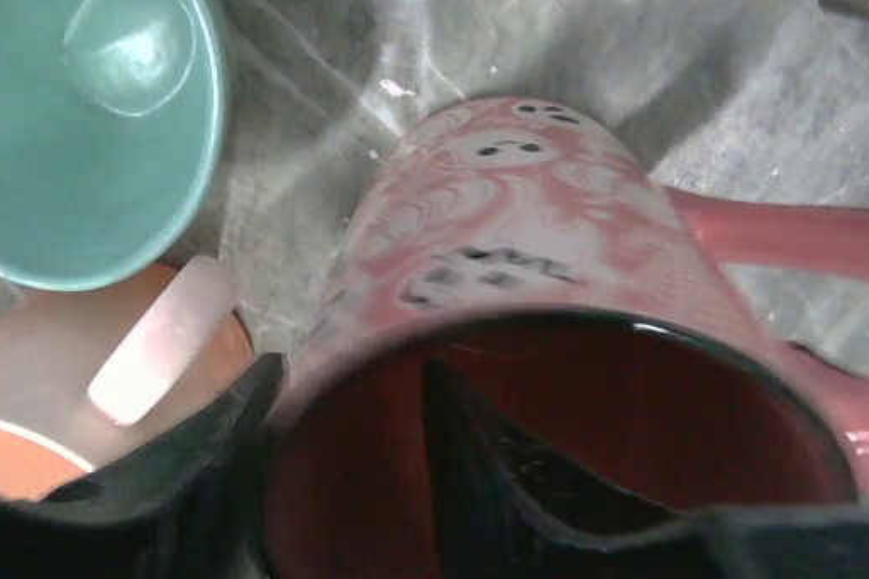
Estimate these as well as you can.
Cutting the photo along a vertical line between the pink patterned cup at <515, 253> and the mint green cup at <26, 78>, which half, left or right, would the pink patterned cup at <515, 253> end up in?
right
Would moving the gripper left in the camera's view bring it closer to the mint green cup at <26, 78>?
yes
